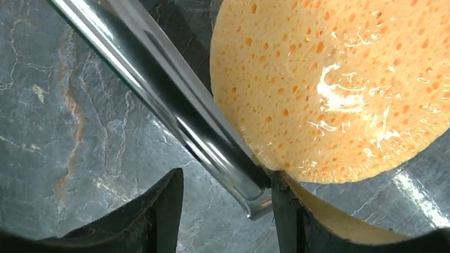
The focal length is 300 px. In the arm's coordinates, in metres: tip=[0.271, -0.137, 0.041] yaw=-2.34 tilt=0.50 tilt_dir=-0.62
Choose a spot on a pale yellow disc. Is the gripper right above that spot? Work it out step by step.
Pale yellow disc: pixel (341, 60)
Spot straight below the gripper: (226, 176)
Offset right in the image: about 0.046 m
Offset up in the image: about 0.059 m
Image right, in the arm's axes = (cos(yaw), sin(yaw)) = (cos(-2.34), sin(-2.34)) = (-0.696, -0.718)
Image up, in the arm's axes = (-sin(yaw), cos(yaw)) = (0.718, -0.696)
Move = offset right * image right + offset up * image up = 0.046 * (-0.696, -0.718) + 0.059 * (0.718, -0.696) = (0.010, -0.074) m
Goal = tip + move = (0.271, -0.137) + (0.010, -0.074) = (0.281, -0.211) m
Length of the move = sqrt(0.010^2 + (-0.074)^2) = 0.075 m
Lined up (within 0.02 m)? 0.075 >= 0.02, so no
